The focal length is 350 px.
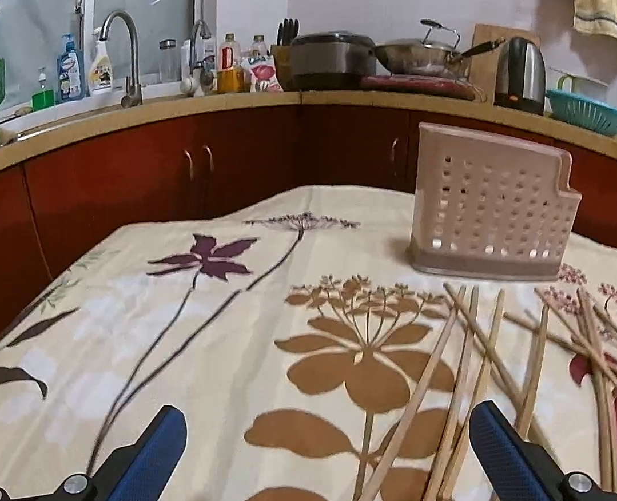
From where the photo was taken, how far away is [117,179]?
651mm

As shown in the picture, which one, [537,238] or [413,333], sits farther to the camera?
[537,238]

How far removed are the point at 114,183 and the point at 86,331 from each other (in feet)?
1.582

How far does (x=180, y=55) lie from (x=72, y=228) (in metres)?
0.992

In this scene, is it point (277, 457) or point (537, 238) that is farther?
point (537, 238)

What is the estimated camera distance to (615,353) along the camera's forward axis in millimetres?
220

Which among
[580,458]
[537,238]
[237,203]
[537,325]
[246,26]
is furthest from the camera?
[246,26]

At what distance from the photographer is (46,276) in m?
0.566

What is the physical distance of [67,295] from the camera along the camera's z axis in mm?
327

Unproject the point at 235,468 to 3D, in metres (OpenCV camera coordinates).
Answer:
(-0.041, 0.114, 0.158)

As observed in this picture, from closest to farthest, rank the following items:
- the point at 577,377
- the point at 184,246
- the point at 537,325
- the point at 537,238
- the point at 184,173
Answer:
the point at 577,377 → the point at 537,325 → the point at 537,238 → the point at 184,246 → the point at 184,173

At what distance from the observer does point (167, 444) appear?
0.300 ft

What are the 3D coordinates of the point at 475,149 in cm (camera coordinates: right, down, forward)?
(14.9, -9.7, 28.5)

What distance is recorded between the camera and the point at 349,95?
917 millimetres

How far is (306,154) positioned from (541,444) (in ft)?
3.394

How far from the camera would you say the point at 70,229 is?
59.3cm

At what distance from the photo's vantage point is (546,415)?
0.570 feet

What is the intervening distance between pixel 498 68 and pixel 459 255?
2.544 ft

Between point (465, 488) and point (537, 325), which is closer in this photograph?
point (465, 488)

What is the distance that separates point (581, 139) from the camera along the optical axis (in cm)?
56.2

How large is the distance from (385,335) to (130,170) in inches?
25.51

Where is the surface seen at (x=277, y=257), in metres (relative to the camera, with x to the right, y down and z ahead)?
(-0.034, 0.007, 0.382)

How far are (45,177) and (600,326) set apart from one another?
865 millimetres
